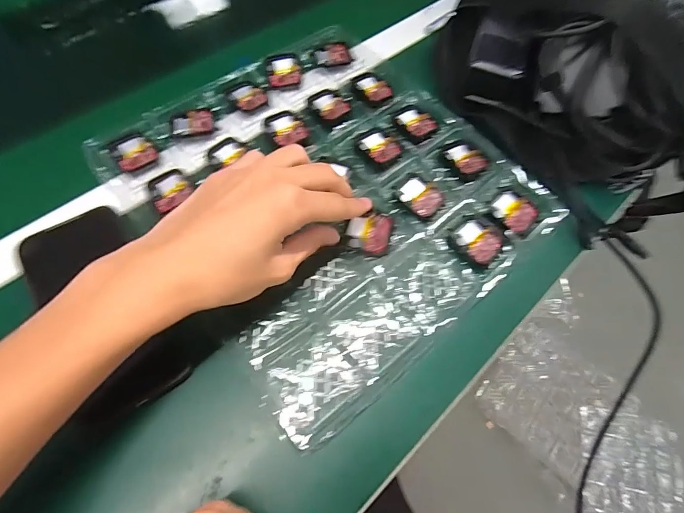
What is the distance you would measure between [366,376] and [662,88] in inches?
14.42

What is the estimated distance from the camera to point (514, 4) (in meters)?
0.41

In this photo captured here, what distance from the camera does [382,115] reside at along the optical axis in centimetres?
39.2

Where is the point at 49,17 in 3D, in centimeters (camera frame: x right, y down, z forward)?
(-44.1, -36.1, 56.3)

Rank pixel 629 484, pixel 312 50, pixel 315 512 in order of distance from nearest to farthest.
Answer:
1. pixel 315 512
2. pixel 312 50
3. pixel 629 484

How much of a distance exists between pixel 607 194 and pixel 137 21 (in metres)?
0.78

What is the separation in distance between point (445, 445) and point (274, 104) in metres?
0.89

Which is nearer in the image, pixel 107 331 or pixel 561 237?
pixel 107 331

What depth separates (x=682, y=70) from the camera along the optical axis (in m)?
0.37

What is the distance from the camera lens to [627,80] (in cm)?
33.9

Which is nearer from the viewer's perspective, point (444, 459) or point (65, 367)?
point (65, 367)

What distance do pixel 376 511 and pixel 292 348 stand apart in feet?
0.95

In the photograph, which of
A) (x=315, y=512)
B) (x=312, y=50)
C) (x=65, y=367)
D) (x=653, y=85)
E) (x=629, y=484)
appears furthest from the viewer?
(x=629, y=484)

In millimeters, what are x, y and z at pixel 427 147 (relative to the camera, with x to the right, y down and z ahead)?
(87, -110, 378)

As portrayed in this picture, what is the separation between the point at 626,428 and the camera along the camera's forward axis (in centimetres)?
90.8

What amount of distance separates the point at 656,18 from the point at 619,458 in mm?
960

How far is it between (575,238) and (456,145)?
14.3 centimetres

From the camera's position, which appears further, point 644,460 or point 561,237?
point 644,460

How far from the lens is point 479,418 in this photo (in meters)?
0.94

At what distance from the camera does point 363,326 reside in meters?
0.30

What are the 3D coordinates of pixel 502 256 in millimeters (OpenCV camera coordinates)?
(141, 0, 330)

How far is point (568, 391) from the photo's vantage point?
39.38 inches

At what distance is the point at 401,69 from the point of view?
0.42 m
